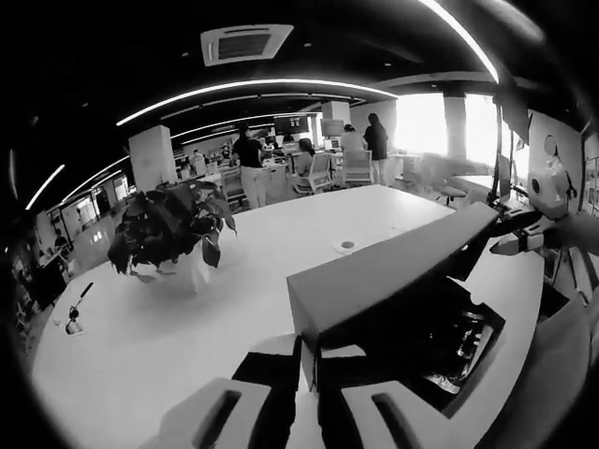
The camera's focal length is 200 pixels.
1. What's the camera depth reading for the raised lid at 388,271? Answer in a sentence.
I'd say 11.2cm.
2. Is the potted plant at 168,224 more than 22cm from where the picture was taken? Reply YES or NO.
YES
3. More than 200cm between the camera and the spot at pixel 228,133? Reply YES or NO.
YES
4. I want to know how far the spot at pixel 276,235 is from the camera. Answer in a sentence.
I'd say 72.3cm.
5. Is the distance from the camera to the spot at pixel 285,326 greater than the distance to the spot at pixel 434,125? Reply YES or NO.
NO
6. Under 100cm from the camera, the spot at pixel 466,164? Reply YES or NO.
NO
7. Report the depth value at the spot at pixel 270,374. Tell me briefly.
About 6.5cm from the camera.
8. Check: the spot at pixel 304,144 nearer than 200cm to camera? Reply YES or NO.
NO
